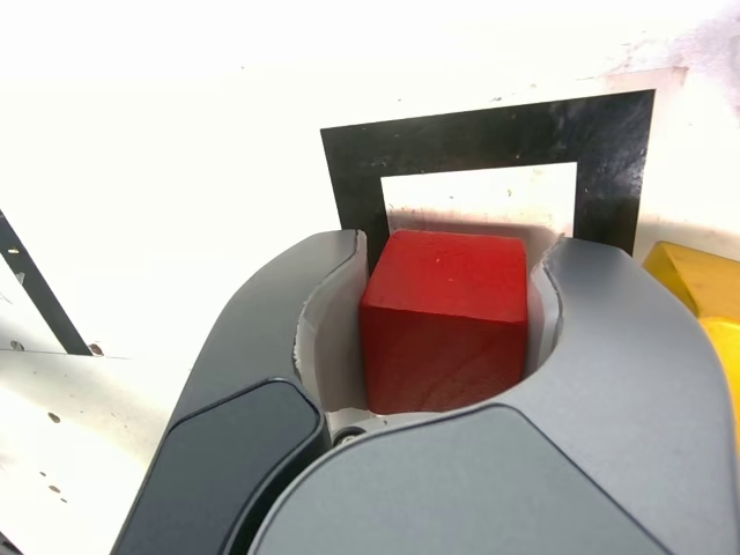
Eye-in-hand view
sensor-to-red cube at (448, 309) distance: 110 millimetres.
sensor-to-yellow cube at (702, 289) distance: 117 millimetres.
sensor-to-pixel (474, 365) distance: 112 millimetres.
sensor-to-pixel (671, 382) distance: 64 millimetres.
sensor-to-pixel (287, 161) distance: 159 millimetres.
